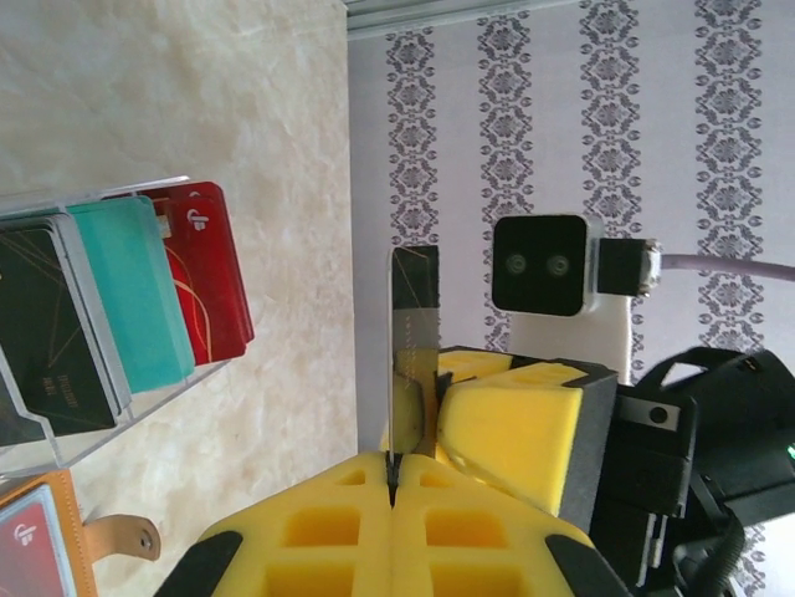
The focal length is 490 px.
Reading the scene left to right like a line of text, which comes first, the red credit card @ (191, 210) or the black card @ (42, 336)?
The black card.

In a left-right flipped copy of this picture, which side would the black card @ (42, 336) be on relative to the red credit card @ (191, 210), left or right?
Right.

